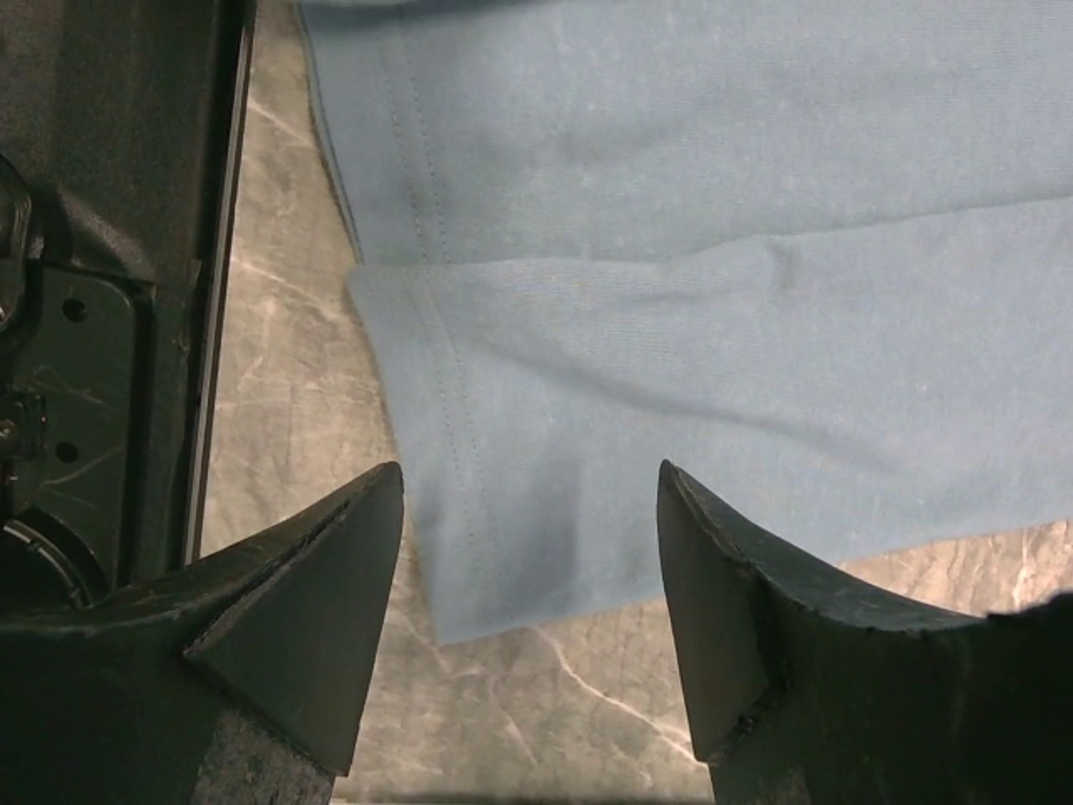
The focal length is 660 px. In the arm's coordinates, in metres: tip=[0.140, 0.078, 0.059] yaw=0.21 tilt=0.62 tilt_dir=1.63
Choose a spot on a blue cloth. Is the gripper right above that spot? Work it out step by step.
Blue cloth: at (750, 244)
Going straight down, the gripper lands at: (515, 414)
Offset right in the image ≈ 0.070 m
Offset up in the image ≈ 0.051 m
Image right, in the arm's axes = (cos(yaw), sin(yaw)) = (cos(0.21), sin(0.21)) = (0.978, 0.208)
Image up, in the arm's axes = (-sin(yaw), cos(yaw)) = (-0.208, 0.978)
Move = offset right × image right + offset up × image up = 0.070 × (0.978, 0.208) + 0.051 × (-0.208, 0.978) = (0.058, 0.064) m
New position = tip + move = (0.140, 0.078) + (0.058, 0.064) = (0.198, 0.142) m
Length of the move = √(0.058² + 0.064²) = 0.086 m
Lined up (within 0.02 m)? 0.086 ≥ 0.02, so no
